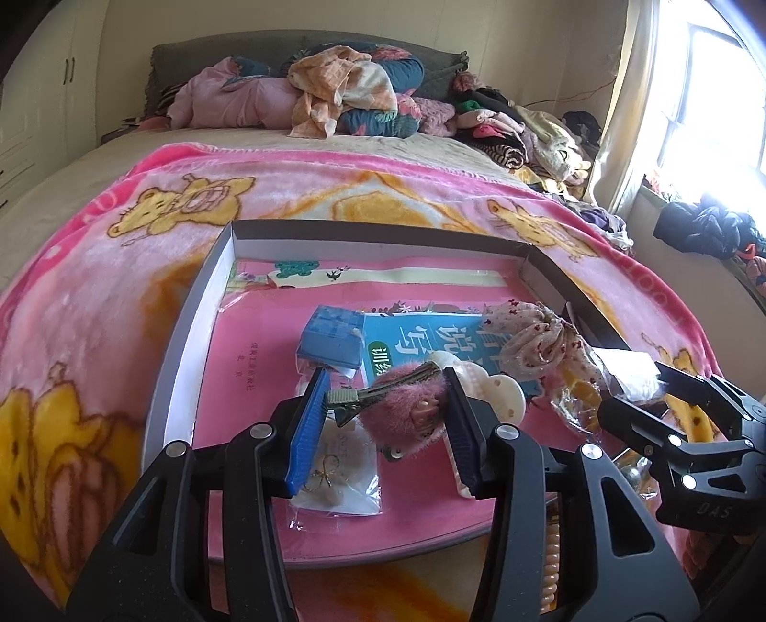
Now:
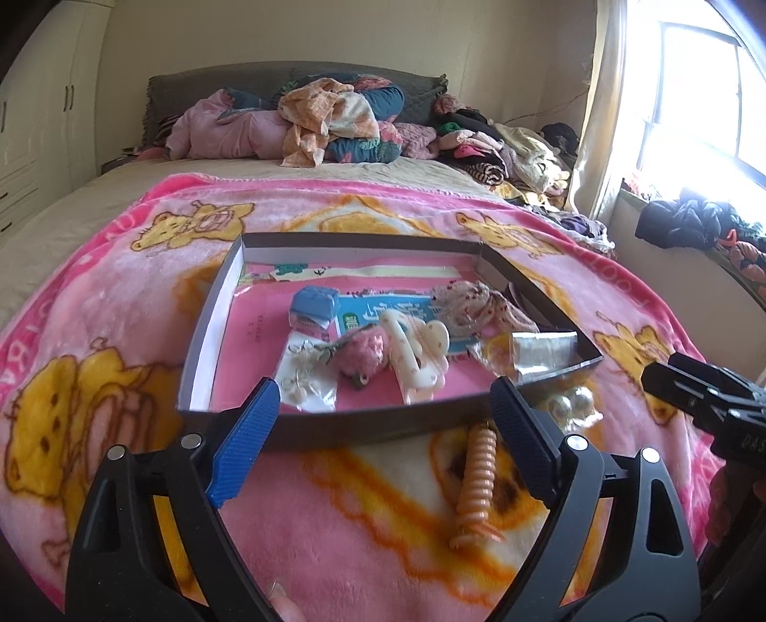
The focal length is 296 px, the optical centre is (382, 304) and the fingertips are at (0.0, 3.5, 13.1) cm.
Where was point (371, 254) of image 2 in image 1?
[399, 252]
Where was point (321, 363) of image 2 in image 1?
[352, 438]
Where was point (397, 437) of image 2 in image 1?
[451, 541]
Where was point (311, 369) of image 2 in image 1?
[342, 454]
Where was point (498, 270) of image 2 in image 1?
[550, 281]
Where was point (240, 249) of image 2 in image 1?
[230, 240]
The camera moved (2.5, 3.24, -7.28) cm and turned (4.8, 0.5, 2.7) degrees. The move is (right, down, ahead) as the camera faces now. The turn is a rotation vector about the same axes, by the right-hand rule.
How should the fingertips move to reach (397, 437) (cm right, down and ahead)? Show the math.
Match in image 1: (451, 541)
Lens distortion: too large to triangulate
Estimated depth ≈ 15.9 cm
Right of the camera ≈ 0.9 cm
Down from the camera ≈ 7.7 cm
From the fingertips = (right, down, depth) - fingertips = (0.9, 7.7, 15.9) - (0.0, 3.5, 13.1) = (0.9, 4.2, 2.8) cm
Is that point where the fingertips would close? no
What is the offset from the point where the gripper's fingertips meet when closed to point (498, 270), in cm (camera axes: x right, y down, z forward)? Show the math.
Match in image 1: (550, 281)
Lens distortion: too large to triangulate
Estimated depth ≈ 34.2 cm
Right of the camera ≈ 14.2 cm
Down from the camera ≈ -4.2 cm
From the fingertips = (right, down, depth) - fingertips = (14.2, -4.2, 34.2) - (0.0, 3.5, 13.1) = (14.2, -7.7, 21.1) cm
Is that point where the fingertips would close? no
